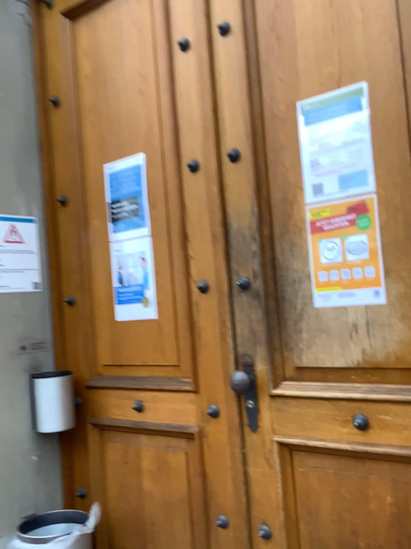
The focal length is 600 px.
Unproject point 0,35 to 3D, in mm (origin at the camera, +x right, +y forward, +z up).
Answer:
(-807, 2352, 938)

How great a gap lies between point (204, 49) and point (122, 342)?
108cm

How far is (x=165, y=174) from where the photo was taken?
82.3 inches

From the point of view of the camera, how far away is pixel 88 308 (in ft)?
7.77

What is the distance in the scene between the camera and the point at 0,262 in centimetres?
227

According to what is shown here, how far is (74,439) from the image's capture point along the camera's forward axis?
7.95 ft

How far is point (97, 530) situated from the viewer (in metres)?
2.32

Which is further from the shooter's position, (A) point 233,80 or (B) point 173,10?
(B) point 173,10

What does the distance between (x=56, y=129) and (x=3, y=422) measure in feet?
3.83

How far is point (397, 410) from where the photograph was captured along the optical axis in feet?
5.18

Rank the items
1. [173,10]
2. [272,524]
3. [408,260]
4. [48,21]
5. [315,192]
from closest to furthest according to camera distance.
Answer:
1. [408,260]
2. [315,192]
3. [272,524]
4. [173,10]
5. [48,21]

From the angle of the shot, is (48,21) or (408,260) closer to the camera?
(408,260)

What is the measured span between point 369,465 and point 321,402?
0.68 ft

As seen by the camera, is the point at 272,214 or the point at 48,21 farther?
the point at 48,21

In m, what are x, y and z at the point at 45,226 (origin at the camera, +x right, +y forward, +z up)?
(-0.66, 2.46, 0.20)

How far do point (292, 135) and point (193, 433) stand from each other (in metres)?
1.03

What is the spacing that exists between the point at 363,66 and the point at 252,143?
15.8 inches

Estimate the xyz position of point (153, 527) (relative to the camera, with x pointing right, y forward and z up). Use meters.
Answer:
(-0.19, 2.17, -0.91)

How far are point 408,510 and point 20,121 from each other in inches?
77.1

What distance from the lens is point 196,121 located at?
198 cm

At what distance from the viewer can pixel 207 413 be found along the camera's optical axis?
6.54 feet

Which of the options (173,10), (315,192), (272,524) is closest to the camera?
(315,192)

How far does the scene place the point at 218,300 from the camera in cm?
194
